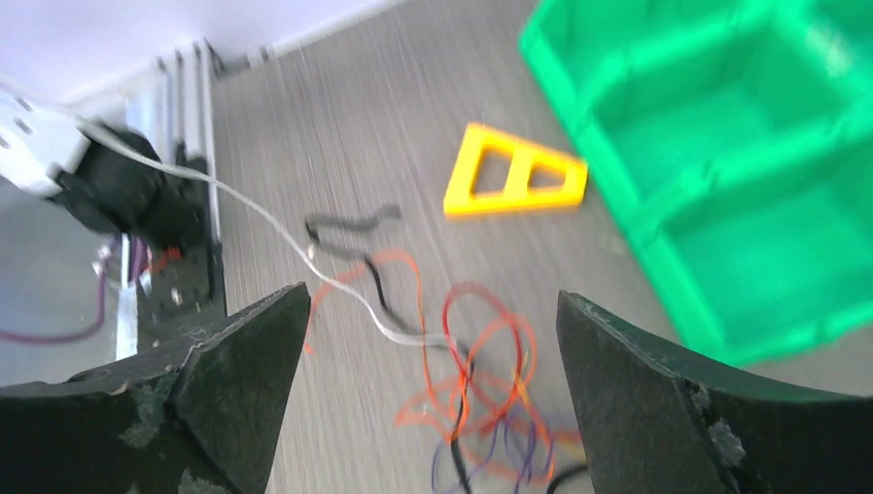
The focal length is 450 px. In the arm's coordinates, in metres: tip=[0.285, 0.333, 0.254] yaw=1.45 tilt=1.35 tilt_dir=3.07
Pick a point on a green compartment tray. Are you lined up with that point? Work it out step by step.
Green compartment tray: at (707, 92)
Where the gripper would land if it went straight down: (497, 398)
Offset right in the picture: about 0.212 m
Offset up in the picture: about 0.264 m
Picture right, in the arm's axes = (cos(yaw), sin(yaw)) = (cos(1.45), sin(1.45)) = (0.121, 0.993)
Picture up, in the arm's axes = (-sin(yaw), cos(yaw)) = (-0.993, 0.121)
Move = offset right * picture right + offset up * picture up = 0.212 * (0.121, 0.993) + 0.264 * (-0.993, 0.121) = (-0.236, 0.242) m
New position = tip + move = (0.285, 0.333) + (-0.236, 0.242) = (0.049, 0.575) m
Length of the move = sqrt((-0.236)^2 + 0.242^2) = 0.338 m
Lined up (within 0.02 m)? 0.338 >= 0.02, so no
